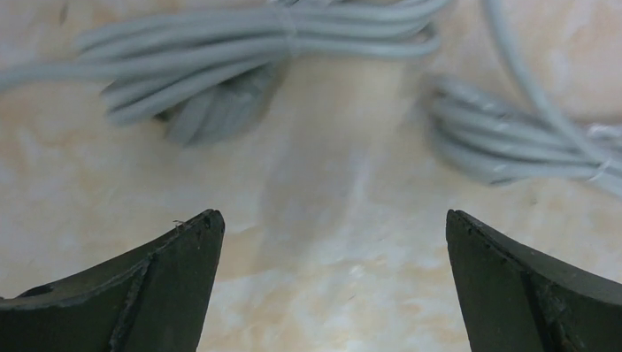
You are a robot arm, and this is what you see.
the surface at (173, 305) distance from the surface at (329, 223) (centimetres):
11.0
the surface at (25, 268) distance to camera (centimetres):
18.6
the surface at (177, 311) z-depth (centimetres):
10.9
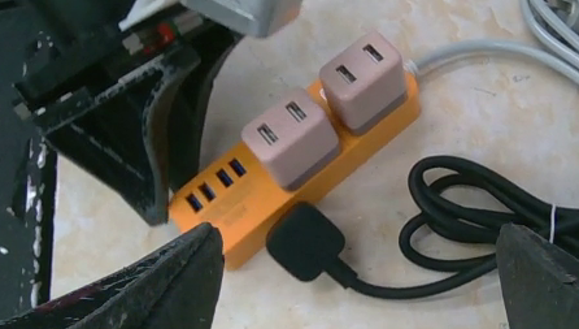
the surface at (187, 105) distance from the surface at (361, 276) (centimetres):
13.7
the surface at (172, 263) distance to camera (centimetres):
11.9
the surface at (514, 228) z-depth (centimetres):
13.1
